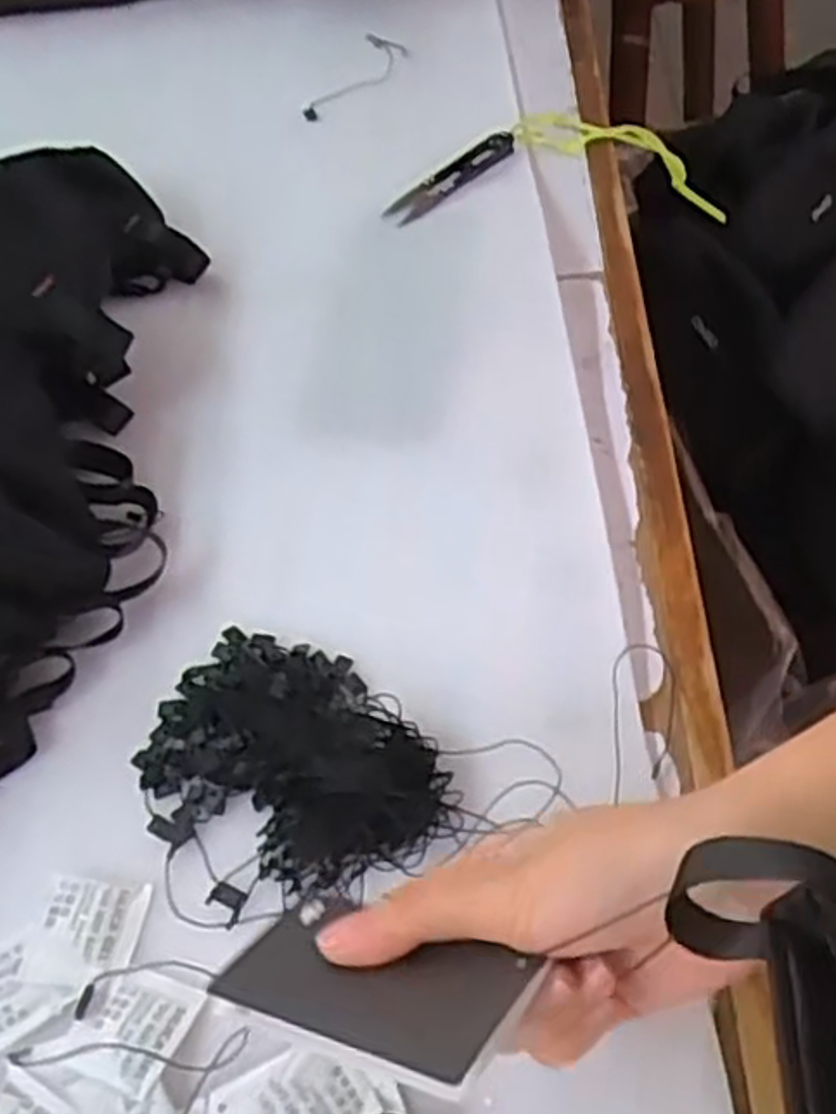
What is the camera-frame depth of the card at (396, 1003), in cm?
30.3
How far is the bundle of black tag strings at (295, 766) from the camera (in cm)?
42.6
